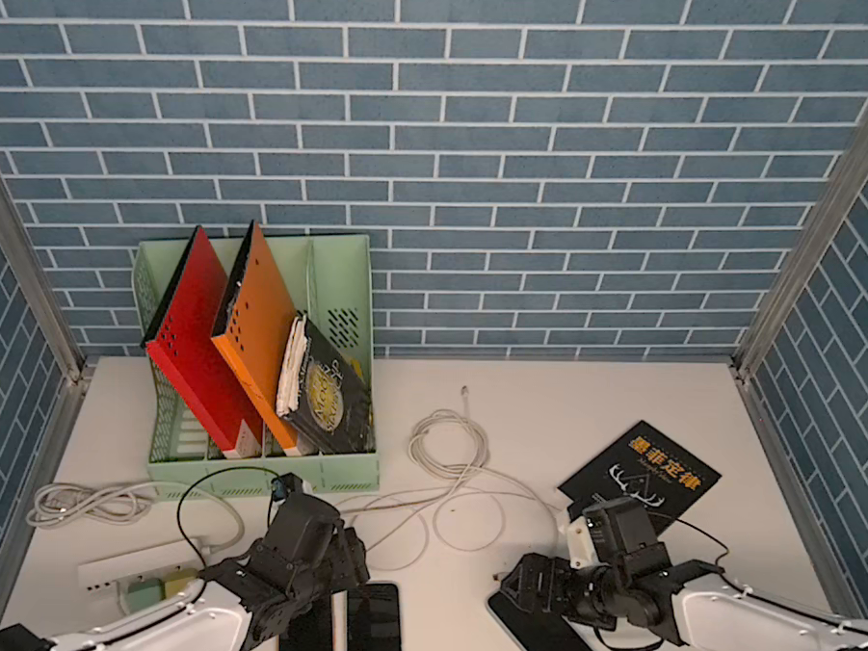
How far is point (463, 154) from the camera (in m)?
0.974
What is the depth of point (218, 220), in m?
1.059
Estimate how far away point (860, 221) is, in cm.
99.3
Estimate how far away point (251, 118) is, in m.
0.938
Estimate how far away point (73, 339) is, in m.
1.228
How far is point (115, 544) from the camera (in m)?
0.997
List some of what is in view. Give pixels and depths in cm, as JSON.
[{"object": "orange folder", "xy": [256, 308], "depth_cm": 89.7}, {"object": "black book in organizer", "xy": [324, 403], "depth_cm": 99.5}, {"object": "grey power strip cord", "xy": [119, 499], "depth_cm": 99.3}, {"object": "red folder", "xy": [181, 341], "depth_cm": 86.6}]
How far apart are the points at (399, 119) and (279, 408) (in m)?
0.412
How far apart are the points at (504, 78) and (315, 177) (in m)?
0.284
